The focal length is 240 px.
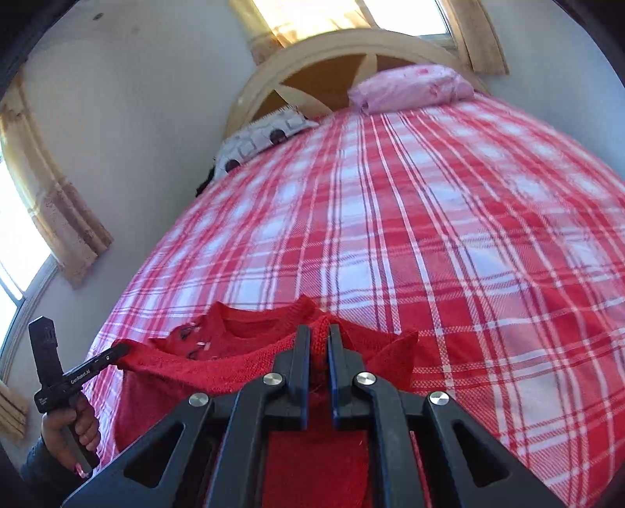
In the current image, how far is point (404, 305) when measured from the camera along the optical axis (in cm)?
23.8

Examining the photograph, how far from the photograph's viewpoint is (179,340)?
334 mm

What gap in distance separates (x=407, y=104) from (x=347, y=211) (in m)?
0.751

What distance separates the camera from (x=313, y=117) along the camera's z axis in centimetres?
132.0

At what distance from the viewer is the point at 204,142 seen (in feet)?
5.177

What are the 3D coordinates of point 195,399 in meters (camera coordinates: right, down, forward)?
(-0.038, 0.041, 0.061)

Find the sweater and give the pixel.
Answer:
(242, 364)

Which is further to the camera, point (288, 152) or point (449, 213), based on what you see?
point (288, 152)

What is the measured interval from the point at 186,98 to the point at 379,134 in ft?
5.342

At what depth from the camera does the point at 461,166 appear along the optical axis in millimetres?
374

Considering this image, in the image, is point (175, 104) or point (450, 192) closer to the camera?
point (450, 192)

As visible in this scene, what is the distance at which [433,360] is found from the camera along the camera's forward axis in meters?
0.187

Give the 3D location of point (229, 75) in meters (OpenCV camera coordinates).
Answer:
(-0.592, -1.345, 1.179)

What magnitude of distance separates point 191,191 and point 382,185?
205.2cm

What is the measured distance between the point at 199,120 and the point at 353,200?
5.717ft

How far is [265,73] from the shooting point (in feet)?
3.686

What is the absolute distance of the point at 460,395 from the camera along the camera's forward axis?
15.3cm

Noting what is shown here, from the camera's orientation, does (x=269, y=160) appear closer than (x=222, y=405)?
No
